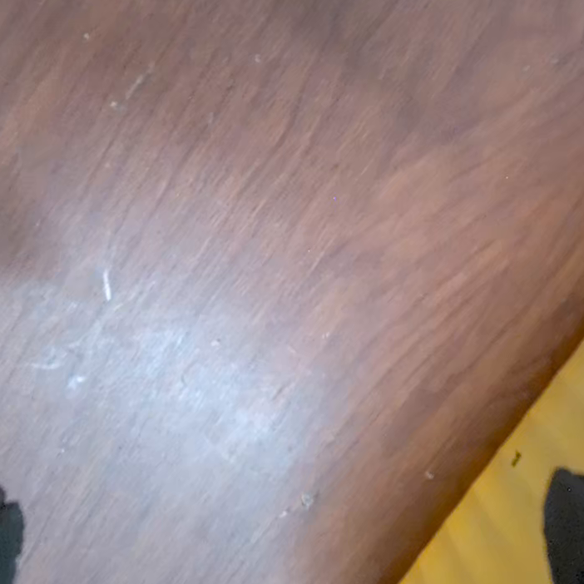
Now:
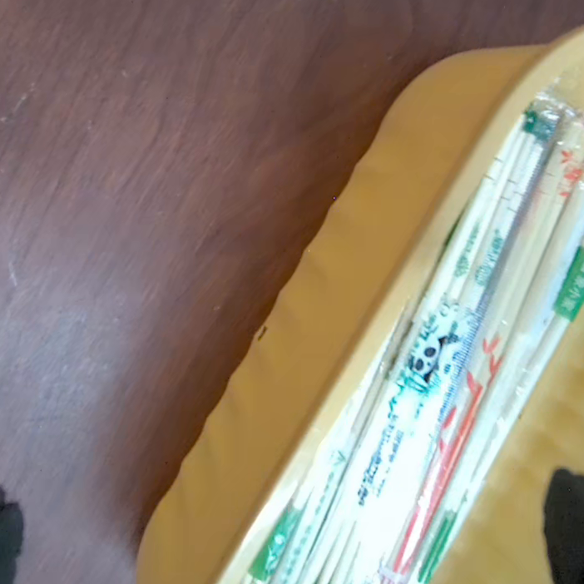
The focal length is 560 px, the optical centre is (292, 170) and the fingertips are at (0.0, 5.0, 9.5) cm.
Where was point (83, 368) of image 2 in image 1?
[174, 394]
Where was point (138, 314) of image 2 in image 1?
[239, 337]
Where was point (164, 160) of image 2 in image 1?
[289, 164]
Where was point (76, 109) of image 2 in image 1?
[198, 97]
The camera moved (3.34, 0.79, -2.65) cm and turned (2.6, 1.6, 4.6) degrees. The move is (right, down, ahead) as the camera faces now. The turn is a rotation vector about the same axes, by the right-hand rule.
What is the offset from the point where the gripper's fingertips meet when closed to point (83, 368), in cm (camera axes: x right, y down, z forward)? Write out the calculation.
In image 1: (174, 394)
Lens distortion: small
Corrected for the turn = (174, 394) rotated by (-2.6, -1.6, -4.6) degrees = (175, 435)
Parallax in x = 175 - 83 = 92 px
Pixels from centre = 175 - 292 = -117 px
Depth = (focal length × move right - pixels from centre × move ahead) / parallax = (560 × 3.34 - (-117) × (-2.65)) / 92 = (1870.4 - 310.05) / 92 = 1560.35 / 92 = 17.0 cm
Right of the camera ≈ -6.4 cm
Down from the camera ≈ 5.6 cm
From the fingertips = (right, down, depth) - fingertips = (-6.4, 5.6, 17.0) - (0.0, 5.0, 9.5) = (-6.4, 0.6, 7.5) cm
Between the fingers? no
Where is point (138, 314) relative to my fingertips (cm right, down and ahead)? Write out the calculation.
In image 1: (239, 337)
Lens distortion: small
Corrected for the turn = (239, 337) rotated by (-2.6, -1.6, -4.6) degrees = (237, 370)
Parallax in x = 237 - 138 = 99 px
Pixels from centre = 237 - 292 = -55 px
Depth = (focal length × move right - pixels from centre × move ahead) / parallax = (560 × 3.34 - (-55) × (-2.65)) / 99 = (1870.4 - 145.75) / 99 = 1724.65 / 99 = 17.4 cm
Right of the camera ≈ -4.8 cm
Down from the camera ≈ 4.2 cm
From the fingertips = (right, down, depth) - fingertips = (-4.8, 4.2, 17.4) - (0.0, 5.0, 9.5) = (-4.8, -0.8, 7.9) cm
Between the fingers? no
